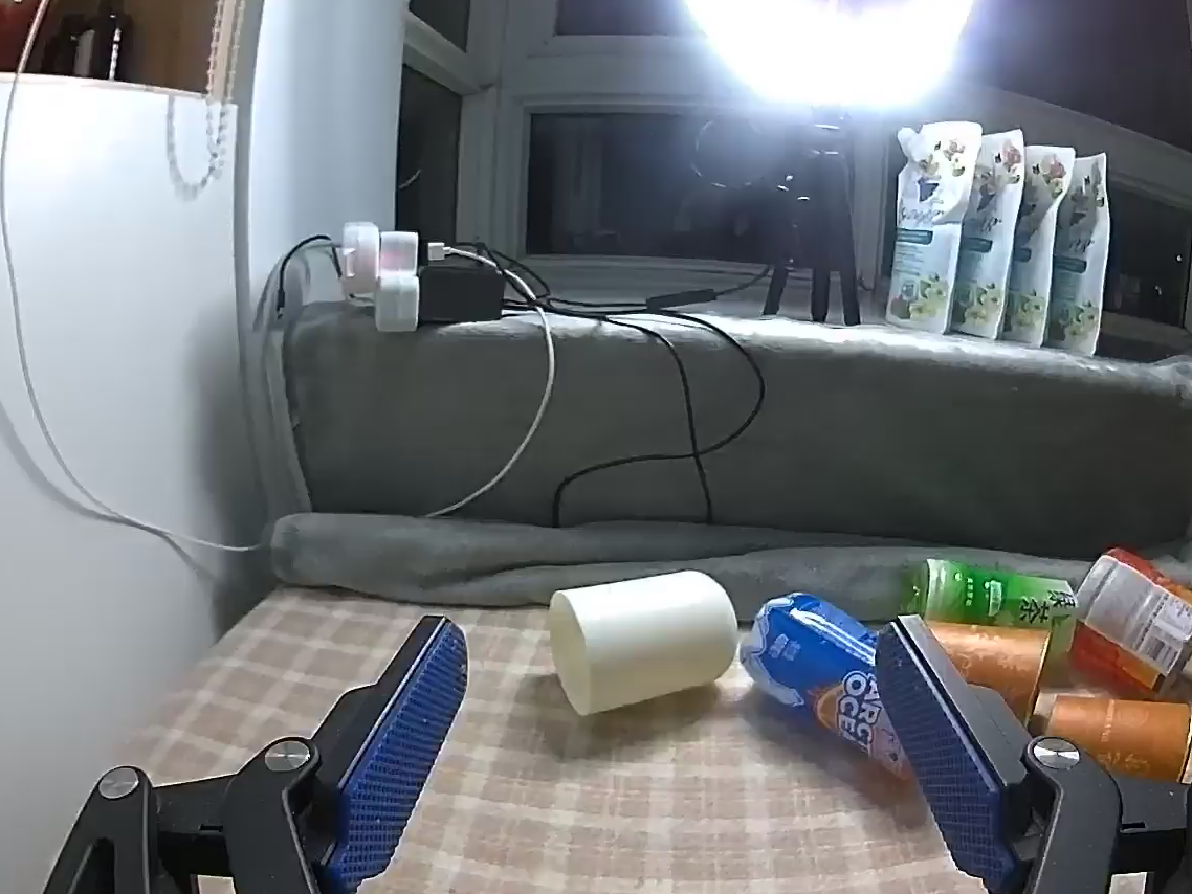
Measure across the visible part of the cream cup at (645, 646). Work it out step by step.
True span ≈ 7.0 cm
Edge pixels: (634, 579), (654, 698)
Span in the image = √((654 - 634)² + (698 - 579)²) = 121 px
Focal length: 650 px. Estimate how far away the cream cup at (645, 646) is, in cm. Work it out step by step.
Depth = focal length × true span / span in the image = 650 × 7.0 / 121 = 37.6 cm
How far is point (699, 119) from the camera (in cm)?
113.4
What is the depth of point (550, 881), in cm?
24.4
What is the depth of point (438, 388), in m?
0.466
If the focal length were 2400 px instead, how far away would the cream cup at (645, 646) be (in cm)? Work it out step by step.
Depth = focal length × true span / span in the image = 2400 × 7.0 / 121 = 138.8 cm
